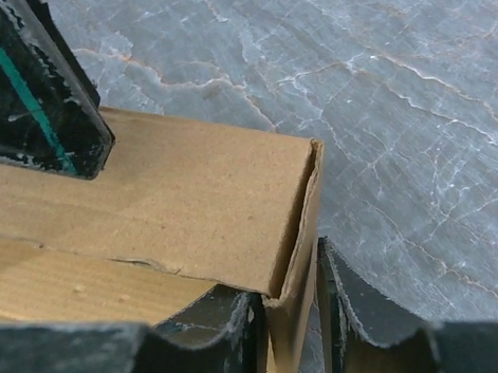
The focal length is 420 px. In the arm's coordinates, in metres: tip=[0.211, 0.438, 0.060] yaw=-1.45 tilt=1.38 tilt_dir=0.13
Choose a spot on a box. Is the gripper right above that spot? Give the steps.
Box: at (197, 205)
Spot straight below the gripper: (293, 250)
Offset right in the image ~ -0.024 m
Offset up in the image ~ -0.004 m
Image right, in the arm's axes = (cos(yaw), sin(yaw)) = (cos(-1.45), sin(-1.45)) = (0.121, -0.993)
Image up, in the arm's axes = (-sin(yaw), cos(yaw)) = (0.993, 0.121)
Move = offset right * image right + offset up * image up = -0.024 * (0.121, -0.993) + (-0.004) * (0.993, 0.121) = (-0.007, 0.023) m
Goal = tip + move = (0.211, 0.438) + (-0.007, 0.023) = (0.204, 0.461) m
Length of the move = sqrt((-0.007)**2 + 0.023**2) = 0.024 m
Lined up (within 0.02 m)? 0.024 >= 0.02, so no
